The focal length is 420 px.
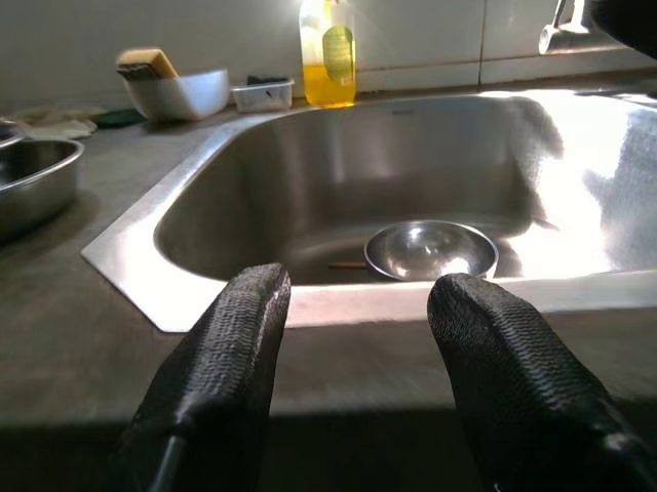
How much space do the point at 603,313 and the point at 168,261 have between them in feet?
0.580

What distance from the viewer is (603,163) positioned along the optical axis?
462mm

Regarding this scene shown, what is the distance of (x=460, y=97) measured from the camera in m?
0.548

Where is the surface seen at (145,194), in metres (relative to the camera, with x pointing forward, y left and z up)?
(0.291, 0.130, 0.036)

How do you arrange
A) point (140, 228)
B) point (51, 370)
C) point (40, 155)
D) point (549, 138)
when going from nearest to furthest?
point (51, 370), point (140, 228), point (40, 155), point (549, 138)

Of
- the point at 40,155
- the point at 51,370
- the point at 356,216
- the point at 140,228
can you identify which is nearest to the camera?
the point at 51,370

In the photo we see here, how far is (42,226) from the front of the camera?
0.256 meters

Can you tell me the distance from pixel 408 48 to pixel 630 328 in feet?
1.780

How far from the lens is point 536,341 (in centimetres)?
6.7

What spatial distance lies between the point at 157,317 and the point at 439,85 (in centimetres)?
56.0

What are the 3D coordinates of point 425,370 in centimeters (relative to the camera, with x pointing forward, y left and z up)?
(12.0, -2.7, -3.6)

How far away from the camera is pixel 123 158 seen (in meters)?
0.397

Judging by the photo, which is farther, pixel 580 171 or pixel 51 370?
pixel 580 171

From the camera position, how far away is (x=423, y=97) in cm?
55.5

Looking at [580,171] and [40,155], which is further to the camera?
[580,171]

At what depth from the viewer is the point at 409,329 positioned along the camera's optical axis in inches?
5.37

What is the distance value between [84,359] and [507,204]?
0.550 m

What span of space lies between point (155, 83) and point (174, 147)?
132mm

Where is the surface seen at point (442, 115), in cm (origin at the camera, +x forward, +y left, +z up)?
(55.6, -15.0, 17.6)

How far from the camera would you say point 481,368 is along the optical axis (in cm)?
7.4

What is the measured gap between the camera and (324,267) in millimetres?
561

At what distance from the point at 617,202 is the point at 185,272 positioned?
0.467 m

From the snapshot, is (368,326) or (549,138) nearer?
(368,326)
